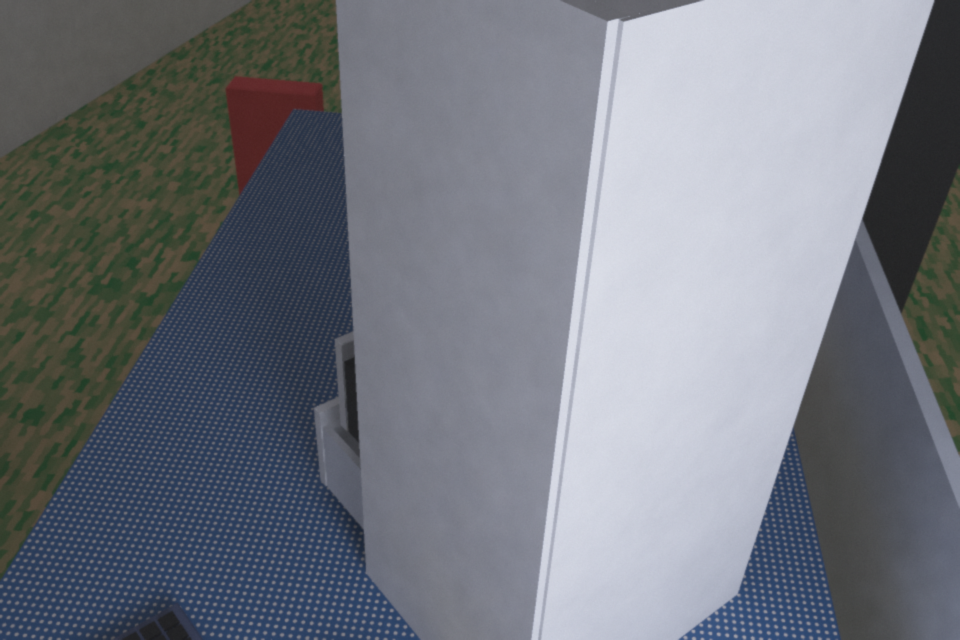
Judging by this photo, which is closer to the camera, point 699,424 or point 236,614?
point 699,424

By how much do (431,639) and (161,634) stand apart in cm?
26.5

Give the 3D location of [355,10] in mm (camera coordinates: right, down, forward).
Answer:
(-82, -204, 624)

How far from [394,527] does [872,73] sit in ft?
1.856

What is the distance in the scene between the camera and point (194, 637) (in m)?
0.926

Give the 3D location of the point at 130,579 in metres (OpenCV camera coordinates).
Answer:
(-0.367, 0.272, 0.994)

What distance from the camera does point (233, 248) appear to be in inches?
58.86

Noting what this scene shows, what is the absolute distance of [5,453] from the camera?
2.217 m

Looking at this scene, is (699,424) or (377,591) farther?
(377,591)

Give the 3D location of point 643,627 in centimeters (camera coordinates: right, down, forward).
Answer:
(15.2, 28.6, 88.2)

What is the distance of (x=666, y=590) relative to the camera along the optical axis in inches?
34.26

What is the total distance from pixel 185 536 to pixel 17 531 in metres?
1.222

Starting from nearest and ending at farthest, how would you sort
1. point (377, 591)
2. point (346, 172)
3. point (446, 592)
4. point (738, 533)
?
point (346, 172) < point (446, 592) < point (738, 533) < point (377, 591)

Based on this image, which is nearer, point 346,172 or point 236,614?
point 346,172

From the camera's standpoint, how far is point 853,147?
65.8 centimetres

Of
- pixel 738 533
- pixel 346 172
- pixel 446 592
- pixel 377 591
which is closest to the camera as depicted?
pixel 346 172

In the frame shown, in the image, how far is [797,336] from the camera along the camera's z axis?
0.763 metres

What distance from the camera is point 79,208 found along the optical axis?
10.129 feet

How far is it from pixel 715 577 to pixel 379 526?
336 millimetres

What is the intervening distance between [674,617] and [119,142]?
10.156 feet

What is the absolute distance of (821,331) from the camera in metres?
0.789

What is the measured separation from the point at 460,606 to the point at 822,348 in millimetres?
760

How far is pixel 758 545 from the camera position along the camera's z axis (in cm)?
106.3
